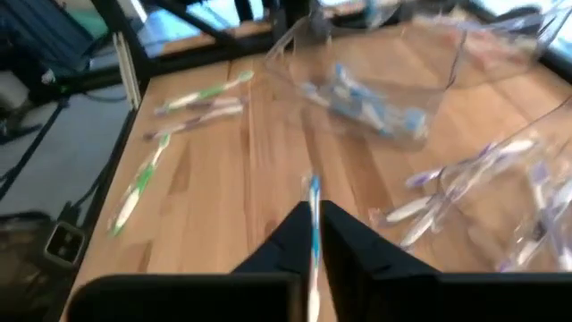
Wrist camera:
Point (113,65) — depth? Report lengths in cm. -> Close to 68.0 centimetres.
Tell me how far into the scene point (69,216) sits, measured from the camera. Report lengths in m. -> Maybe 0.370 metres.
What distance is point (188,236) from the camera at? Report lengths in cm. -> Roughly 36.7 centimetres from the viewpoint.
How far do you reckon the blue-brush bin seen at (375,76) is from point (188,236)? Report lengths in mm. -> 408 millimetres or so.
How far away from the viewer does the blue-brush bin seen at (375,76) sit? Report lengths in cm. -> Close to 52.2 centimetres.
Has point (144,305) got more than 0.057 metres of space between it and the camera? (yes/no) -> No.
